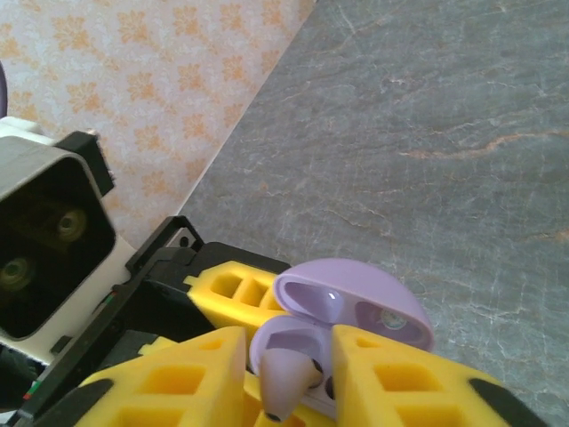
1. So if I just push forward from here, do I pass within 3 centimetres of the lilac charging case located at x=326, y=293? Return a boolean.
True
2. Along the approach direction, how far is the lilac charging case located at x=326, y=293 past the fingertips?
~0.7 centimetres
